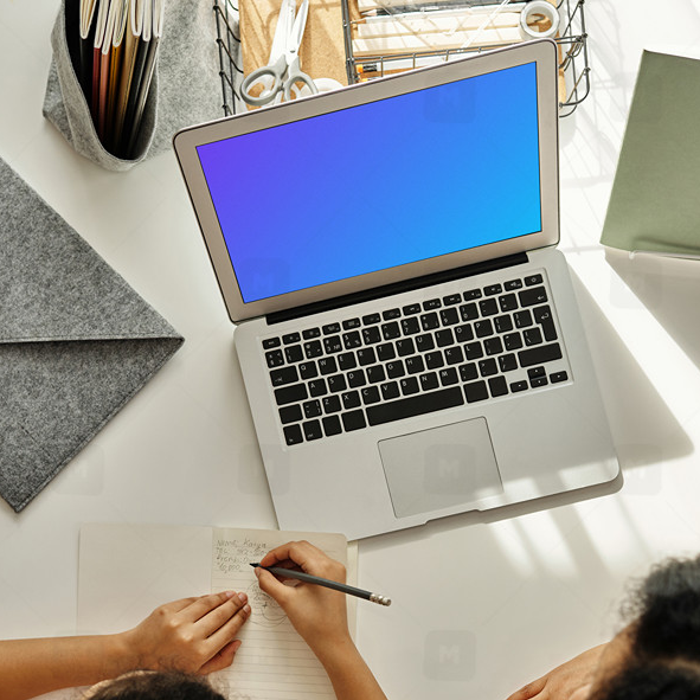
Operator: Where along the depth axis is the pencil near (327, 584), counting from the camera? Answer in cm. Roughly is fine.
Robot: 104 centimetres
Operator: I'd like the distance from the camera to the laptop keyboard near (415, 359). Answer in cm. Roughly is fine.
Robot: 107 centimetres
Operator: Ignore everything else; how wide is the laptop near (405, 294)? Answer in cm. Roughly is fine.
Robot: 31 centimetres
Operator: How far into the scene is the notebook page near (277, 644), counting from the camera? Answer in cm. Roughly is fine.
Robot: 106 centimetres
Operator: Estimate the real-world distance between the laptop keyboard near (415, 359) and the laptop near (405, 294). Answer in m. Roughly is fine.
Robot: 0.06 metres
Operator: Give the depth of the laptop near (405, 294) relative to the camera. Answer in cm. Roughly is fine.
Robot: 108 centimetres
